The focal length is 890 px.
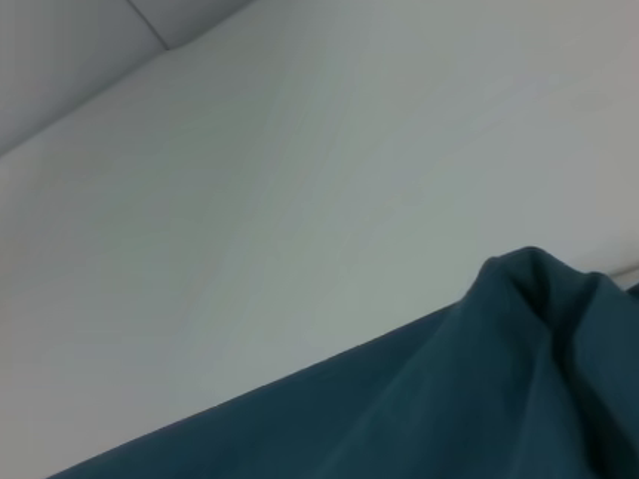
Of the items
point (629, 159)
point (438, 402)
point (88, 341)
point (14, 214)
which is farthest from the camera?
point (14, 214)

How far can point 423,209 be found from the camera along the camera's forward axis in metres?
0.48

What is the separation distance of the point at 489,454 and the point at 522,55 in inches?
11.71

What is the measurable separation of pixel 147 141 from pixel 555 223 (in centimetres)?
51.6

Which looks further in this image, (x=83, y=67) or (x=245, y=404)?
(x=83, y=67)

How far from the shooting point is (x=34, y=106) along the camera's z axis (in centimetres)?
109.1

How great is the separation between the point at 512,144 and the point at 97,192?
0.47 meters

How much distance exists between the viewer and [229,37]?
2.977ft

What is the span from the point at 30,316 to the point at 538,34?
0.44 metres

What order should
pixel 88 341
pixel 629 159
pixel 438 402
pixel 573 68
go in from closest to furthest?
pixel 438 402
pixel 629 159
pixel 573 68
pixel 88 341

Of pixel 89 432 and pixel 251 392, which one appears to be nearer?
pixel 251 392

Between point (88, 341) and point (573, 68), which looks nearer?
point (573, 68)

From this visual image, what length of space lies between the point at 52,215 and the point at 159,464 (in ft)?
1.48

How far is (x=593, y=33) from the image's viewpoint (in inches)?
19.58

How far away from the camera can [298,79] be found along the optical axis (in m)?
0.71

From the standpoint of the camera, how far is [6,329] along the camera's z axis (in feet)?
2.37

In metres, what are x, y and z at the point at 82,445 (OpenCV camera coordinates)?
(-0.139, 0.121, 0.521)

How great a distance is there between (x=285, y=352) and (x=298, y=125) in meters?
0.23

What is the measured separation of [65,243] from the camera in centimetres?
77.9

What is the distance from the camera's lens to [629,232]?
37.5 cm

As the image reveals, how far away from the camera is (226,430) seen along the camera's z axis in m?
0.45

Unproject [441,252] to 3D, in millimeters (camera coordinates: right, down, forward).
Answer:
(59, 7, 441)

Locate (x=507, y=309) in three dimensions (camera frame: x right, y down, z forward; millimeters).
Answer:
(64, 24, 312)
